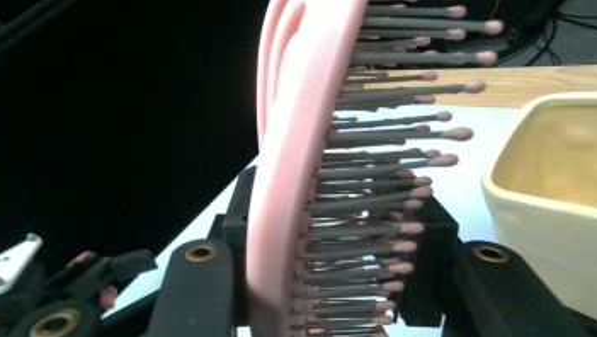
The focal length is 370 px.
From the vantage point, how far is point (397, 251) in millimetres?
75

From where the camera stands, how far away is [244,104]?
1.259 meters

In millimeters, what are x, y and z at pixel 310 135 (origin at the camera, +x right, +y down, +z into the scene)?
(2, -5, 61)

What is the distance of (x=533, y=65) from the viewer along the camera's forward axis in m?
1.348

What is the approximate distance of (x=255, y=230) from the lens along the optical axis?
0.065 metres

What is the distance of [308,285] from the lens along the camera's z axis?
0.075m

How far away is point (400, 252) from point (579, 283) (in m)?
0.166

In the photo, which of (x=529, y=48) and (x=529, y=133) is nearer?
(x=529, y=133)

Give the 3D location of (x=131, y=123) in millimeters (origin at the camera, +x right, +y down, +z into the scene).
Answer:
(-481, -130, 1050)

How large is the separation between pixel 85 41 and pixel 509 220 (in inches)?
41.31

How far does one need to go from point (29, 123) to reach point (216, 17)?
0.595 meters

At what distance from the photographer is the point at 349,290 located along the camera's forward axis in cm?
7.7

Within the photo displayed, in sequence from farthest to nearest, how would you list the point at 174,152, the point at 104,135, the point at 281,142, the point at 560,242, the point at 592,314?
1. the point at 174,152
2. the point at 104,135
3. the point at 592,314
4. the point at 560,242
5. the point at 281,142

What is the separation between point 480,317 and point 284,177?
0.040 meters

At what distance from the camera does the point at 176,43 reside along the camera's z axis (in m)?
1.077

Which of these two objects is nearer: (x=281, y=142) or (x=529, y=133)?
(x=281, y=142)

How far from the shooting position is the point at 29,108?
89.0 centimetres
